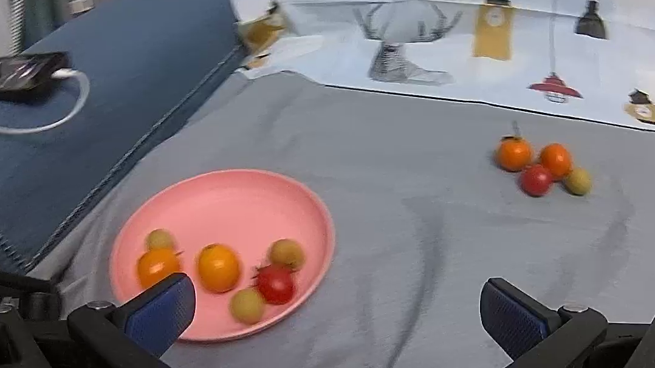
1. If the red cherry tomato located at (x=276, y=285) and the dark phone were packed into a tray keeping their left-to-right order from the photo, which end would the red cherry tomato located at (x=276, y=285) go in, left or right?
right
2. Does the right side of the frame lie nearer to the dark phone than the left side does?
no
3. Swinging the camera right or left would put the small orange located at (x=219, y=266) farther from the centre of view. Which is it?
right
